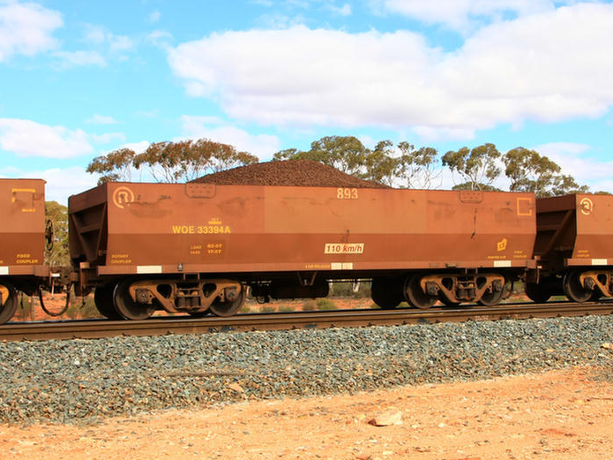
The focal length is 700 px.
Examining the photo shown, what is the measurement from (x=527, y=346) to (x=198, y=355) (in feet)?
16.3

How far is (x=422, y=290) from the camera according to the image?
15611mm

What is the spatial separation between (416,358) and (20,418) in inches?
198

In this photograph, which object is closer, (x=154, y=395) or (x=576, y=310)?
(x=154, y=395)

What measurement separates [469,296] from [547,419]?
29.9 ft

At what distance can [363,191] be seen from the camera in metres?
15.0

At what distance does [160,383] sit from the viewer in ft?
26.2

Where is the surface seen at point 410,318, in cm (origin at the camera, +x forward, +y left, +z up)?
(1350, -201, -170)

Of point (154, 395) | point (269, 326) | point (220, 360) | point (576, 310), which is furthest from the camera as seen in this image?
point (576, 310)

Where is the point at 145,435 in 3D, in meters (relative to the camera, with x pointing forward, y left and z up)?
(6.53, 1.49, -1.91)

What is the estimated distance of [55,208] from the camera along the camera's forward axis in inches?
2044

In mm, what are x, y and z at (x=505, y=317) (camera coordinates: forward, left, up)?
(14241, -4080, -1787)

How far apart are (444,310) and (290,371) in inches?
258

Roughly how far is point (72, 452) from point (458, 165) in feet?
158

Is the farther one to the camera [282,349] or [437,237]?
[437,237]

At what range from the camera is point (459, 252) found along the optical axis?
15582 millimetres

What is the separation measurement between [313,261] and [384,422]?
7856mm

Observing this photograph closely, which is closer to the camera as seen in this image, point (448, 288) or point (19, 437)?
point (19, 437)

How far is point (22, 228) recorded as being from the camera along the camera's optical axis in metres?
12.7

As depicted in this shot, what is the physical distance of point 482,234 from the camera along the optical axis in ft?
51.7

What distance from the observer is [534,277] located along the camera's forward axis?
16765 millimetres

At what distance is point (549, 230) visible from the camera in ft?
58.0

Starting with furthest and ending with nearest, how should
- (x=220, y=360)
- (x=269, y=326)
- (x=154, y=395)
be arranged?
(x=269, y=326) → (x=220, y=360) → (x=154, y=395)
